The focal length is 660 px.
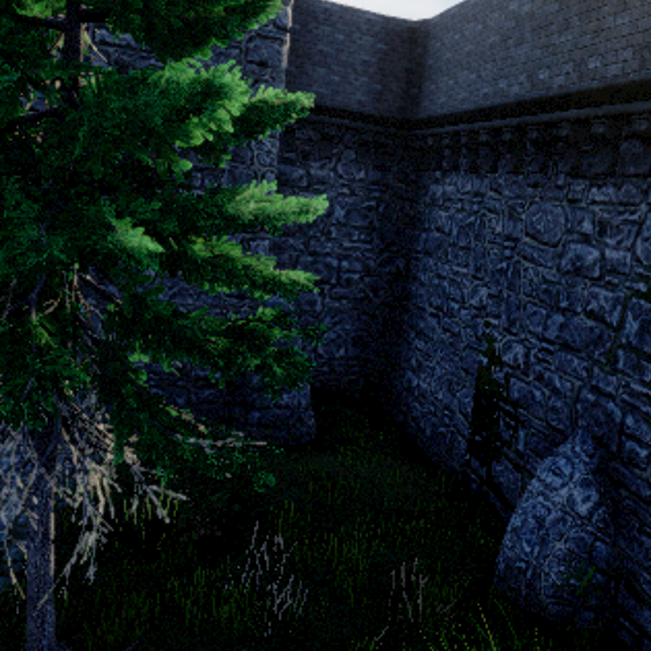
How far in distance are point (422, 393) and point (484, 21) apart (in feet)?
29.3

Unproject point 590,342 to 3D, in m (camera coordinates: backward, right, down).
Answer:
(-10.17, 4.32, 0.27)

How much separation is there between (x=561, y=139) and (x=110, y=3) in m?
7.49

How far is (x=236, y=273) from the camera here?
269 inches

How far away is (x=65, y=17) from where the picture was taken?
6275 mm

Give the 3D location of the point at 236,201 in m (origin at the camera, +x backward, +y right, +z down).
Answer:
(-5.76, -0.69, -1.06)

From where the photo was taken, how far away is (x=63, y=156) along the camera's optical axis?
6296 mm

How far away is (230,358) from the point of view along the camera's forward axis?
662 centimetres

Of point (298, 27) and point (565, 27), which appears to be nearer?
point (565, 27)

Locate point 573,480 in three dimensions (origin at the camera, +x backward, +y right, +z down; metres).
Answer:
(-9.68, 3.80, 2.36)

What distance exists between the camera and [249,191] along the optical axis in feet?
20.5

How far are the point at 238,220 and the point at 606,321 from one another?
6.66 metres

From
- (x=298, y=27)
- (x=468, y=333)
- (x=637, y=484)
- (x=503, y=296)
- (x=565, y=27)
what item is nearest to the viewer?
(x=637, y=484)

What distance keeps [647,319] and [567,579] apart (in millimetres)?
4003

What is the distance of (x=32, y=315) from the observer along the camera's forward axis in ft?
19.7

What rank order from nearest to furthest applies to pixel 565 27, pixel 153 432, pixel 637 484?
1. pixel 153 432
2. pixel 637 484
3. pixel 565 27

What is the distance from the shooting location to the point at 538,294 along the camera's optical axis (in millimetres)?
11723

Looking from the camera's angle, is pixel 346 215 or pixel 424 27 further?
pixel 346 215

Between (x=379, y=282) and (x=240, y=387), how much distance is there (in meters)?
5.41

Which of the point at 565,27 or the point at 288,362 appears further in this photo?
the point at 565,27

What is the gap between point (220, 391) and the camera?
604 inches

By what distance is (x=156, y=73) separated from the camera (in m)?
4.94

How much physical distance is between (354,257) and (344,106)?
4061mm
